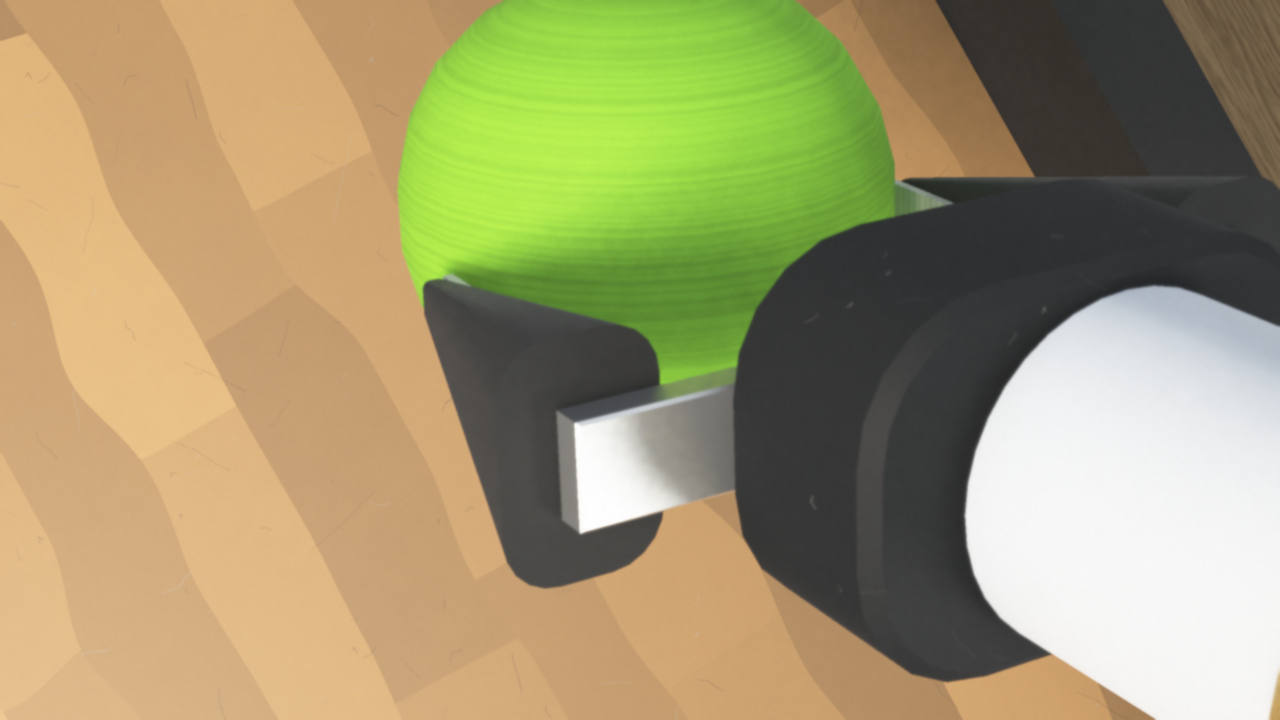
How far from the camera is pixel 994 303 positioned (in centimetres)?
29.2

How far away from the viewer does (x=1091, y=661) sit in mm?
284

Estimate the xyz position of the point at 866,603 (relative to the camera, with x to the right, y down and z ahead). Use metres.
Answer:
(0.028, 0.030, 0.298)

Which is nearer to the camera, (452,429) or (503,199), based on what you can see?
(503,199)

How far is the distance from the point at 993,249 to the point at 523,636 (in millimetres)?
335

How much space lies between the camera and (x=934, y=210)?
0.32 meters

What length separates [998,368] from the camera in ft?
0.97

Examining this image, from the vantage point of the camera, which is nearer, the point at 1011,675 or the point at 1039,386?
the point at 1039,386

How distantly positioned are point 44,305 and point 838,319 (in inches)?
14.37

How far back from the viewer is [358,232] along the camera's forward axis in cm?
61.9

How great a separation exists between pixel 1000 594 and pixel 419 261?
12.8 cm

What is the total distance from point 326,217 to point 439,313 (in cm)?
27.1

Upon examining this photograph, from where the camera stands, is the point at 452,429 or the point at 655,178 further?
the point at 452,429

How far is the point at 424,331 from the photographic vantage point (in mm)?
619

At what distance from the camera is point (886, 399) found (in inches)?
11.37

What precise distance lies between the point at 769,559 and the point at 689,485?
1.4cm

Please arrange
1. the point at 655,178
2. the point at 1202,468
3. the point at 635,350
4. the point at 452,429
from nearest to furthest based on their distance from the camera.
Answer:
the point at 1202,468 < the point at 635,350 < the point at 655,178 < the point at 452,429

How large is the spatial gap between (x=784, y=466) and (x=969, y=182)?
107 mm

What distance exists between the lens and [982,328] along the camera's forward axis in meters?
0.29

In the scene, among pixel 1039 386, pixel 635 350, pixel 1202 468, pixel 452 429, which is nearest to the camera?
pixel 1202 468

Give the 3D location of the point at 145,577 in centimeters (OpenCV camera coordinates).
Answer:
(-12.6, 5.5, 62.0)

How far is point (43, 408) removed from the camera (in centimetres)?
62.0

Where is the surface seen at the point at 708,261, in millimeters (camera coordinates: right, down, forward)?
(10, -15, 364)
